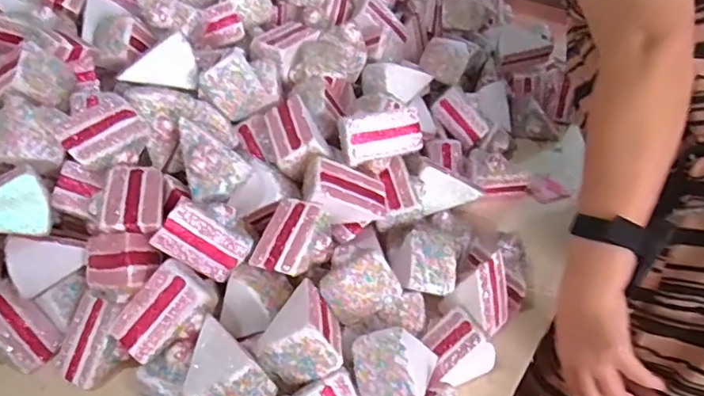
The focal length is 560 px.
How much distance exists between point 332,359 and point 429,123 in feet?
1.455

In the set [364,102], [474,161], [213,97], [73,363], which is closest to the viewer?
[73,363]

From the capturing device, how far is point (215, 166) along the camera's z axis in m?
0.575

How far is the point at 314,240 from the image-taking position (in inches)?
22.64

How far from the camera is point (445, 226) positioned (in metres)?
0.716

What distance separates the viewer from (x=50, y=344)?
1.899 ft

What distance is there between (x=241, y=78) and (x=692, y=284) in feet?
1.836

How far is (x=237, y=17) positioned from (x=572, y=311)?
0.570 m

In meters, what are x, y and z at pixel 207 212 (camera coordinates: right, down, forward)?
(-0.140, 0.014, 0.541)

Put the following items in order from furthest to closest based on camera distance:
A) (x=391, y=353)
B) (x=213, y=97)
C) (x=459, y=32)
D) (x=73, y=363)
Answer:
(x=459, y=32) → (x=213, y=97) → (x=73, y=363) → (x=391, y=353)

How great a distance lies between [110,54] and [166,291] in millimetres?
340

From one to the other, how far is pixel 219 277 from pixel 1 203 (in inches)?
8.58

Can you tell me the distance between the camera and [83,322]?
0.568m

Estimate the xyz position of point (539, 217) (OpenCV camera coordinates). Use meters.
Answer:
(0.281, 0.029, 0.851)

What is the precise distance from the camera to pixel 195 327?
0.522 metres

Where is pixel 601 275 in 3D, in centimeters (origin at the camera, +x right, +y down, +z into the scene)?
(24.9, 7.7, 56.8)

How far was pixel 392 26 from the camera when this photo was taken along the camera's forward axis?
0.876m

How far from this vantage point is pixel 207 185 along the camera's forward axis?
582mm

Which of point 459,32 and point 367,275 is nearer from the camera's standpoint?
point 367,275

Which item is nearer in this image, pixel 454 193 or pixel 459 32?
pixel 454 193

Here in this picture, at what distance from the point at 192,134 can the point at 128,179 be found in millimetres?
82

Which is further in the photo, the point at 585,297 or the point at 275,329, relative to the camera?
the point at 585,297

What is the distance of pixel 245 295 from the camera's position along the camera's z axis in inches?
21.58
